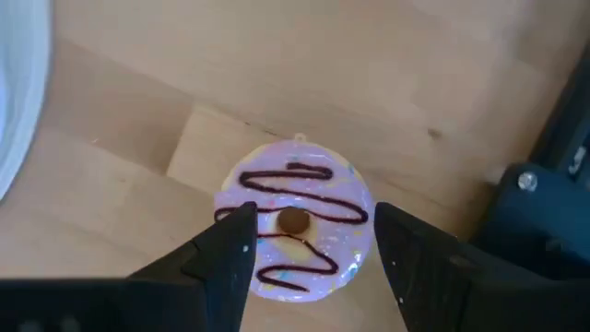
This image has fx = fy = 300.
Q: Robot: what's my move to the pink donut at pixel [295, 229] in my own frame, on all axes? Roughly is fine. Write numbers in words.
A: Left one centimetre, down three centimetres and forward three centimetres
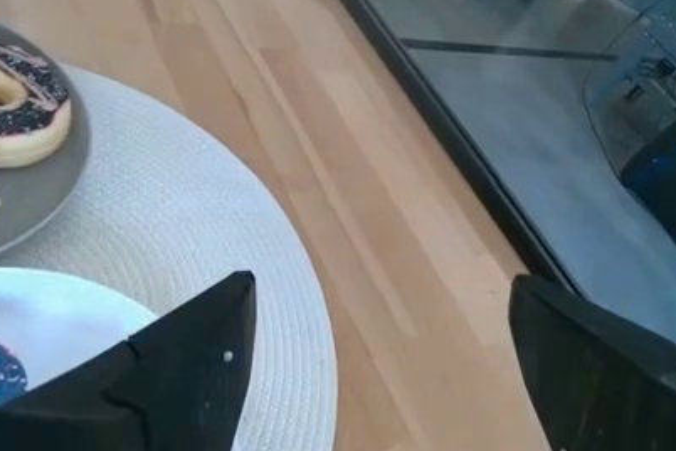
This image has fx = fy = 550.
Q: Robot: what's my move to the white plate at pixel [21, 317] in my own frame, on all axes? Roughly is fine. Write numbers in words.
A: Left sixteen centimetres, down eight centimetres and forward twelve centimetres
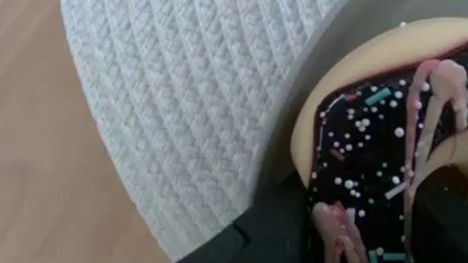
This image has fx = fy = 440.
Q: Robot: what's my move to the chocolate donut at pixel [459, 178] in my own frame, on all axes? Roughly is fine. Write numbers in words.
A: Right three centimetres, up one centimetre and back zero centimetres
